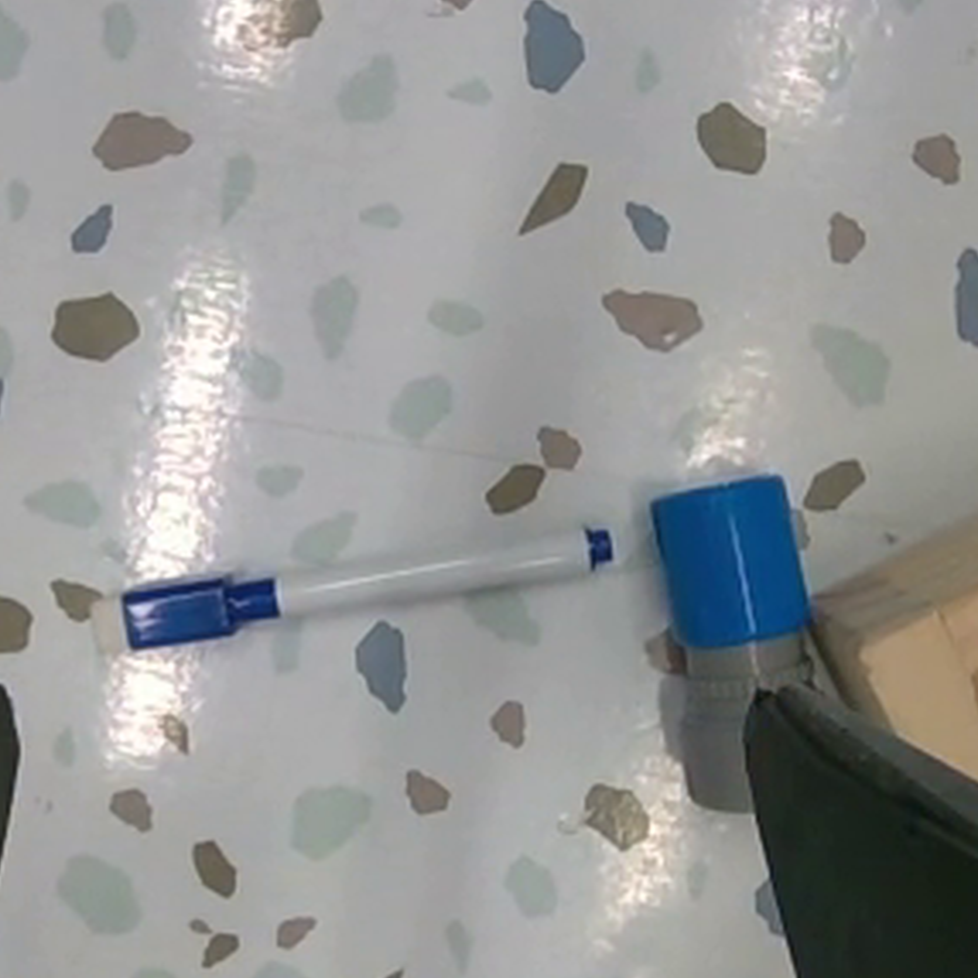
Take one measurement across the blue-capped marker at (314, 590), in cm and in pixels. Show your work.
Real span ≈ 11.5 cm
Endpoints: (94, 625), (611, 543)
Span in pixels = √((611 - 94)² + (625 - 543)²) = 523 px
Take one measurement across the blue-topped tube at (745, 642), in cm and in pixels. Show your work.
Real span ≈ 2.4 cm
Endpoints: (686, 650), (808, 635)
Span in pixels = √((808 - 686)² + (650 - 635)²) = 123 px
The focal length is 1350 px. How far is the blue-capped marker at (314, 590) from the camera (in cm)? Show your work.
Depth = focal length · real span / span in pixels = 1350 · 11.5 / 523 = 29.7 cm
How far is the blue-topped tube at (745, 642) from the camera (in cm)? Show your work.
Depth = focal length · real span / span in pixels = 1350 · 2.4 / 123 = 26.3 cm
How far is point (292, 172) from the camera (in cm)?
28.6
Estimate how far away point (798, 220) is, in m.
0.28
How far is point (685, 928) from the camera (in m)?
0.30
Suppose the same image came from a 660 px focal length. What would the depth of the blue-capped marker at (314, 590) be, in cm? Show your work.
Depth = focal length · real span / span in pixels = 660 · 11.5 / 523 = 14.5 cm
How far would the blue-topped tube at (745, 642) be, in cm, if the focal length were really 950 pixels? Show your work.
Depth = focal length · real span / span in pixels = 950 · 2.4 / 123 = 18.5 cm
